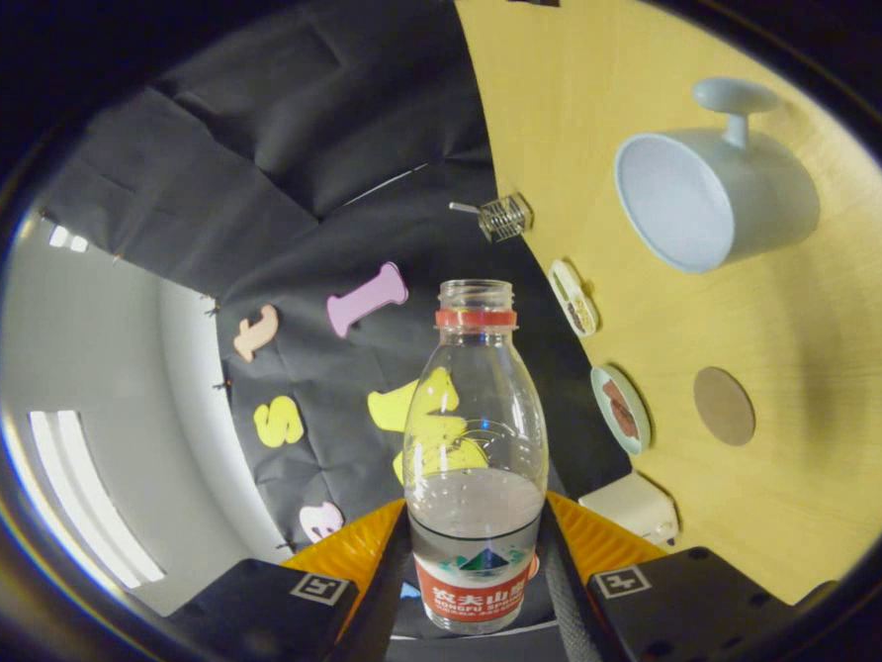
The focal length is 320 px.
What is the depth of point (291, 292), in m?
1.06
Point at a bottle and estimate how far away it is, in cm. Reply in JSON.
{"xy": [476, 446], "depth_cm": 10.6}
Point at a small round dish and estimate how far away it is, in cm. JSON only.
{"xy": [639, 422], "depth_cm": 47.7}
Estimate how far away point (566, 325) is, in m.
0.78
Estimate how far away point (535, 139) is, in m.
0.35
